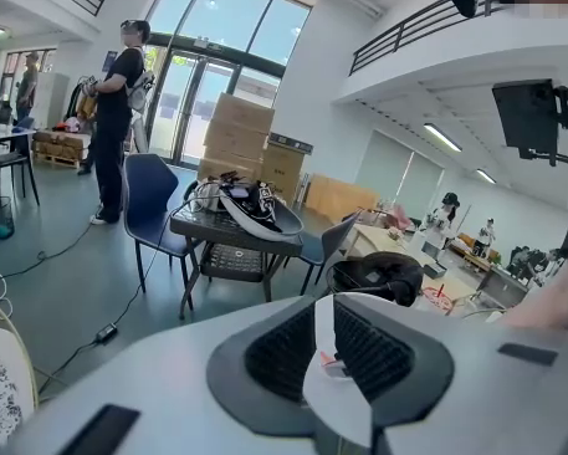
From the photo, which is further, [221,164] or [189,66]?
[189,66]

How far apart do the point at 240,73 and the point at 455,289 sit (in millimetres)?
4783

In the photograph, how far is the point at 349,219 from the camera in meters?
1.085

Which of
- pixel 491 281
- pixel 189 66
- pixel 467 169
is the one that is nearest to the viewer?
pixel 491 281

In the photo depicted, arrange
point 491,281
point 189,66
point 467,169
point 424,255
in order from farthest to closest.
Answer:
1. point 467,169
2. point 189,66
3. point 491,281
4. point 424,255

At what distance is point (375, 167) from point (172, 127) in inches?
185.16

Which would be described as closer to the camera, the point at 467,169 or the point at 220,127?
the point at 220,127

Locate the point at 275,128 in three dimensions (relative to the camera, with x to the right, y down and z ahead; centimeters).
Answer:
(-23.0, -195.2, 345.8)

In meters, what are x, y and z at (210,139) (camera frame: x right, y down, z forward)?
(-0.983, -1.095, 2.258)

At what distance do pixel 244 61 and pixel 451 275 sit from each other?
4.822 m

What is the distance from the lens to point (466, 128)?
6.431 feet

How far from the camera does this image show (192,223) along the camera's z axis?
0.796m

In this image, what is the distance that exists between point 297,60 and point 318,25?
3.126ft

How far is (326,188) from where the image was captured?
3.734m

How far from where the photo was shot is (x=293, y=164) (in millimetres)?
2584

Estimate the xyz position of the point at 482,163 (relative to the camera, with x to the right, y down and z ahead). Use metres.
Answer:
(4.798, -1.440, 2.832)

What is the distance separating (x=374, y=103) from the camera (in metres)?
3.030

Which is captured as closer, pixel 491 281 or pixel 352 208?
pixel 491 281

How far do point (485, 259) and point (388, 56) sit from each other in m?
4.584

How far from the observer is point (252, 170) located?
250.8 cm

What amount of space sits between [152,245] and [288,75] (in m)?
3.769

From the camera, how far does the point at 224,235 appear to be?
82.0cm

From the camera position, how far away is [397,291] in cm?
81.0
